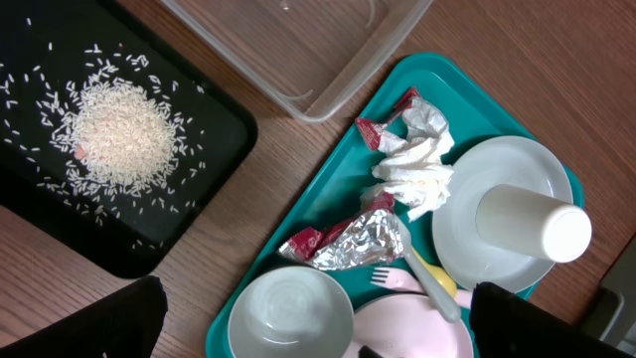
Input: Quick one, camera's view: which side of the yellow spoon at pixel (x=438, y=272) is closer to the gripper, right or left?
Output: left
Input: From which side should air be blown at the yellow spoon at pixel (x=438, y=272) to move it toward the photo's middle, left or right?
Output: right
